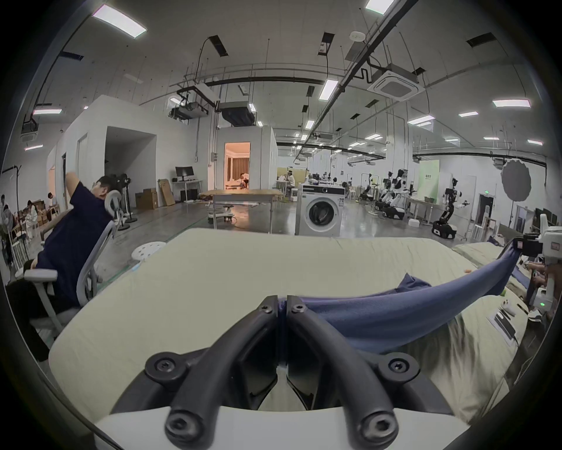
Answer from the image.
In this picture, how far from the camera is the point at x=265, y=131? Answer: 6.16 m
Depth to the point at x=354, y=171, please. Answer: 7.67 m
I want to know how far the point at x=377, y=223 is from the camera. Answer: 3.78 m
